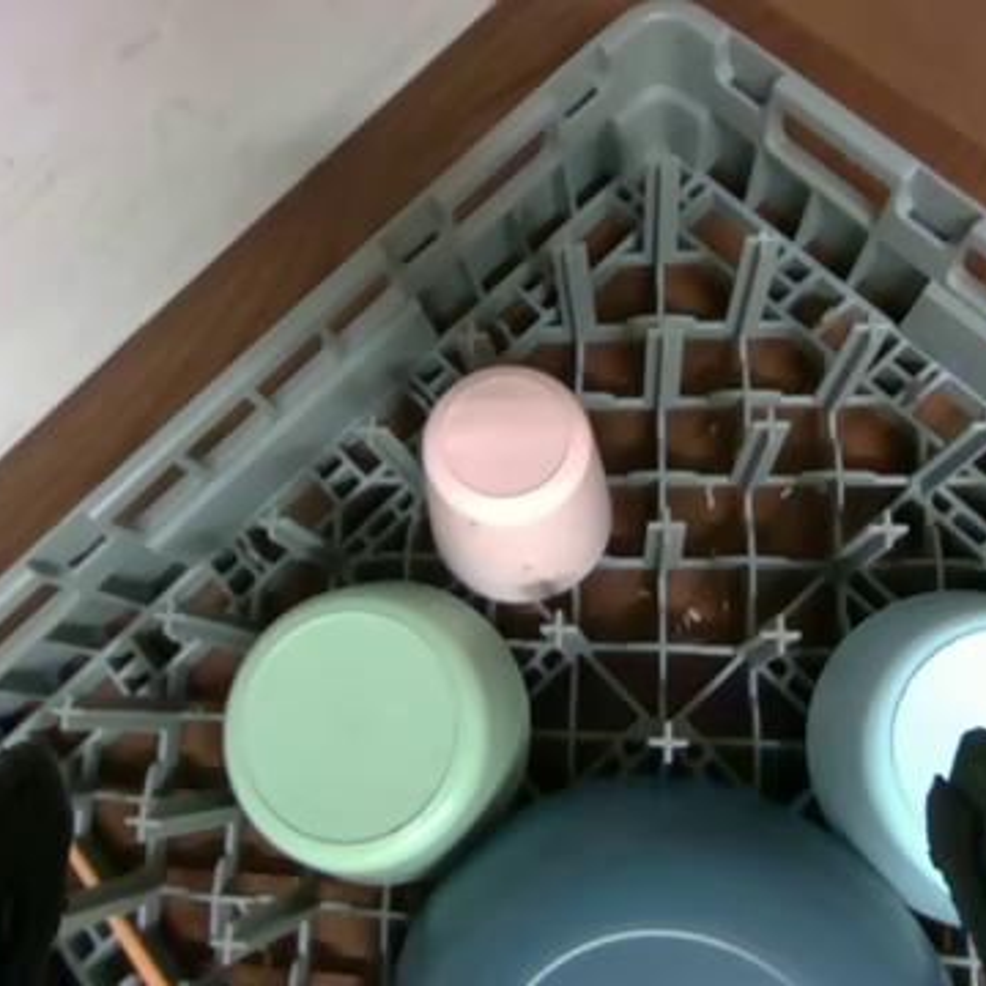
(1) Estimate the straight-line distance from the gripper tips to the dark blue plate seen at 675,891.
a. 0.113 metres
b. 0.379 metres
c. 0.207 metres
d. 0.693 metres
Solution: c.
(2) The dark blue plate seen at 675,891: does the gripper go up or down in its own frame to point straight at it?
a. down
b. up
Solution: a.
